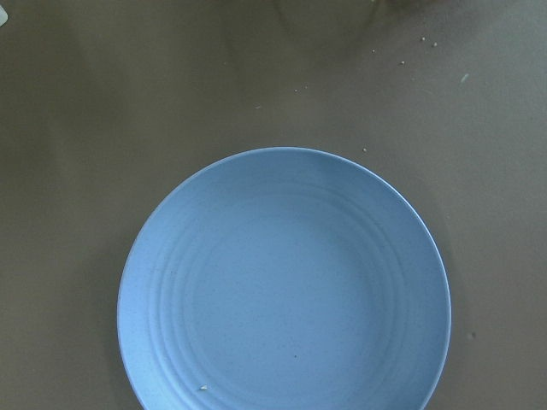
| the spot at pixel (x=446, y=64) depth | 31.1 cm |
| depth at the spot at pixel (x=264, y=89) | 30.7 cm |
| measured depth of the spot at pixel (x=109, y=53) | 30.4 cm |
| the spot at pixel (x=20, y=186) z-depth | 29.6 cm |
| point-to-point distance the spot at pixel (x=20, y=186)–the spot at pixel (x=391, y=118) | 28.5 cm |
| camera range to the spot at pixel (x=45, y=61) | 30.3 cm |
| camera range to the spot at pixel (x=249, y=372) | 28.7 cm |
